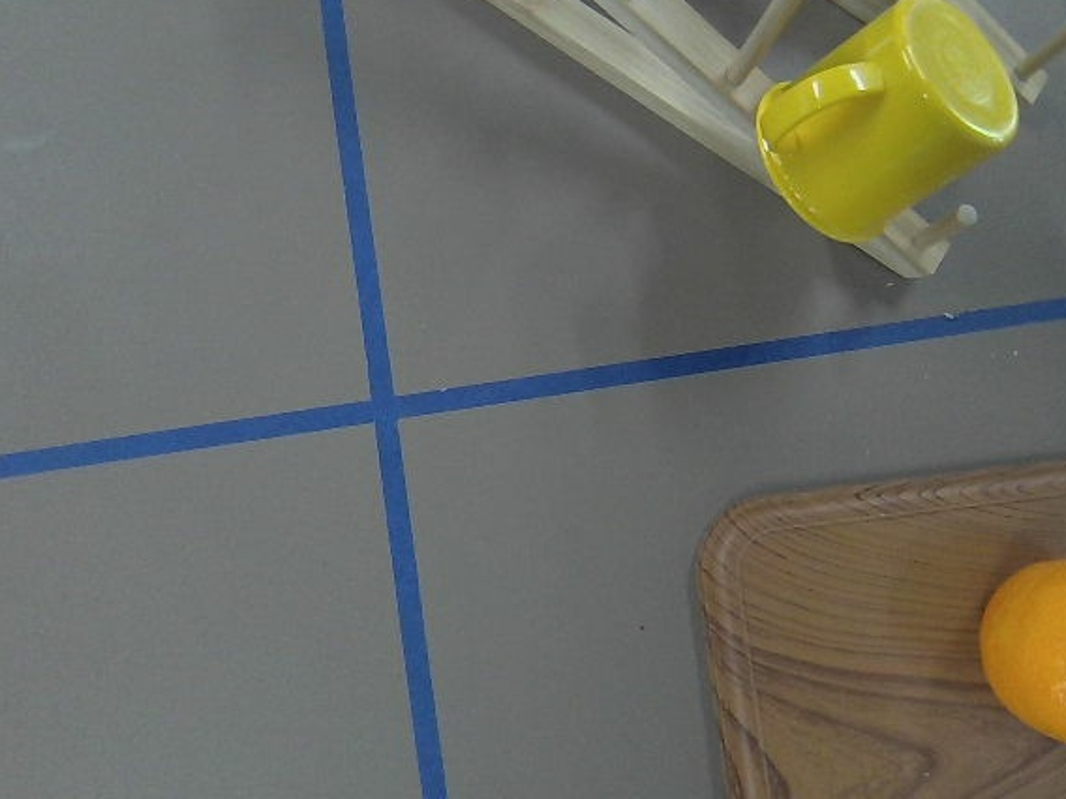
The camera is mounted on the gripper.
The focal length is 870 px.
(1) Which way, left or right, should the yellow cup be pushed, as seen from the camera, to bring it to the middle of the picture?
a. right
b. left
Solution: b
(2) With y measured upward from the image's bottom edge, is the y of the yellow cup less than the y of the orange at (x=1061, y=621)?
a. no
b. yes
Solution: a
